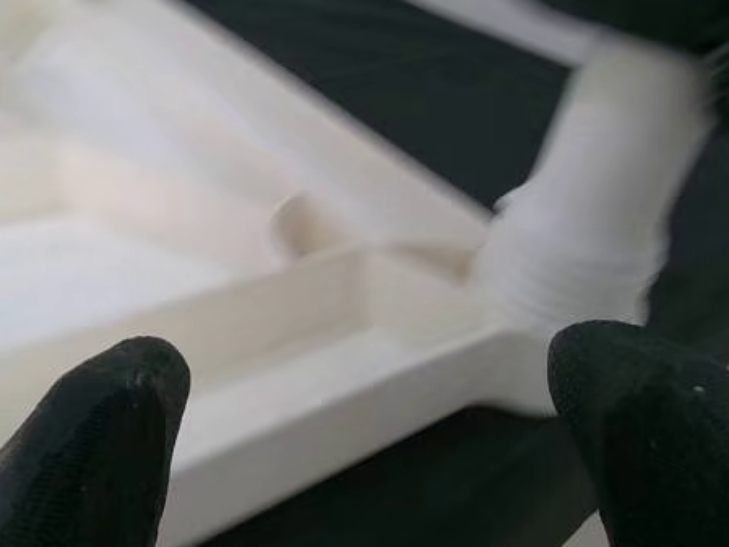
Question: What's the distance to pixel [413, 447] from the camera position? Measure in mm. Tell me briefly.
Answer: Depth: 214 millimeters.

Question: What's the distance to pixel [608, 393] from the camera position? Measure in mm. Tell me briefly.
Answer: Depth: 87 millimeters.

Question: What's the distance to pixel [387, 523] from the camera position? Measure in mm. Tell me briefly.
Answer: Depth: 190 millimeters.

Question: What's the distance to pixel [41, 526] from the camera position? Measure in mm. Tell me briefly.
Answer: Depth: 60 millimeters.

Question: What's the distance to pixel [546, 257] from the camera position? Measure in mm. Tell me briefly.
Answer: Depth: 214 millimeters.

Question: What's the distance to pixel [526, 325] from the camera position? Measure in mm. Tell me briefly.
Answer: Depth: 223 millimeters.

